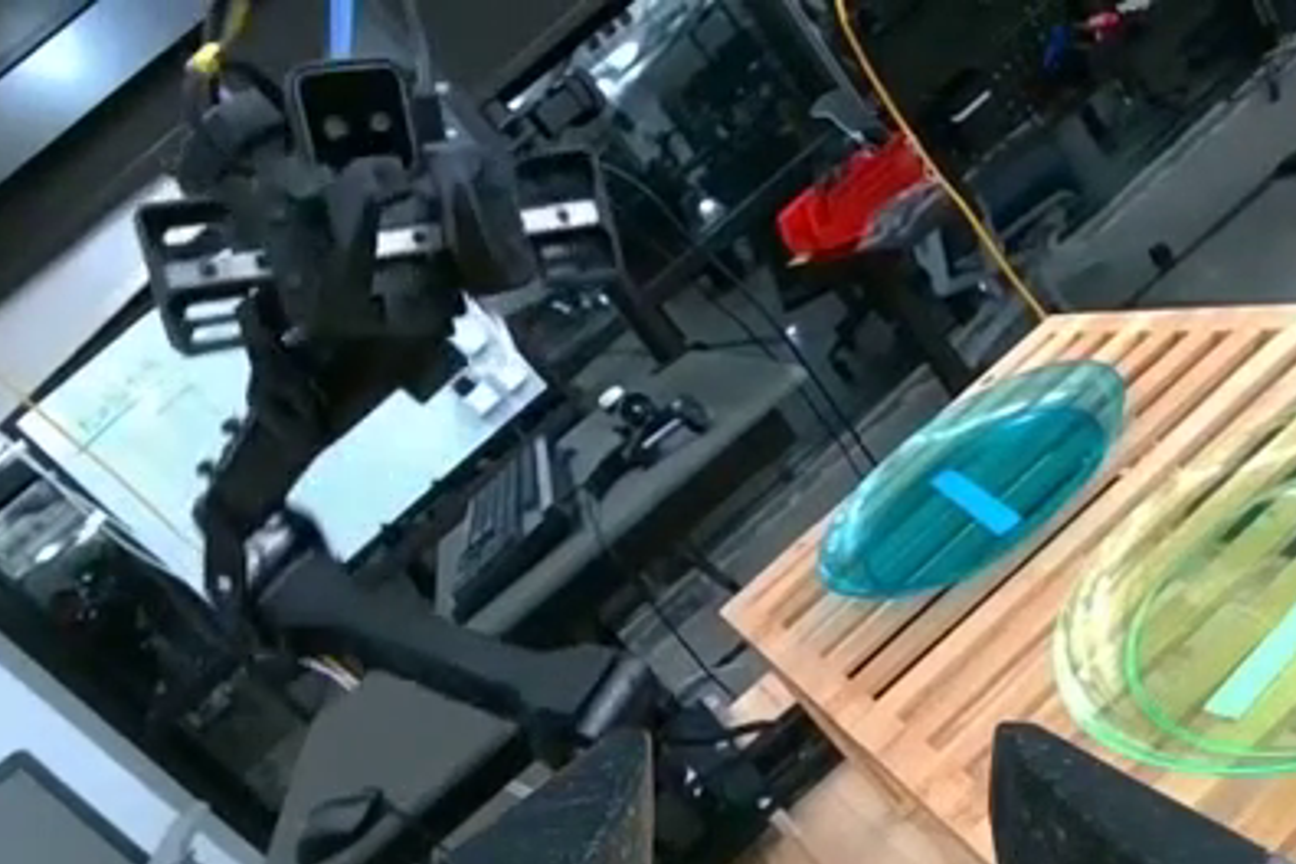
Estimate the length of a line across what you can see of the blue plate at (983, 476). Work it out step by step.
Physical size ≈ 15.3 cm
Edges: (832, 587), (1120, 377)
Apparent size = √((1120 - 832)² + (587 - 377)²) = 356 px
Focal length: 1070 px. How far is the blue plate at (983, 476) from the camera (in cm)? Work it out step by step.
Depth = focal length · physical size / apparent size = 1070 · 15.3 / 356 = 46.0 cm
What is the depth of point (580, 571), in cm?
100.2
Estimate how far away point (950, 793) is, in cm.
34.0
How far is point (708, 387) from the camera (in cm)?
116.6
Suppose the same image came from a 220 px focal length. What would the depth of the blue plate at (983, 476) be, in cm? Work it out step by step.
Depth = focal length · physical size / apparent size = 220 · 15.3 / 356 = 9.5 cm
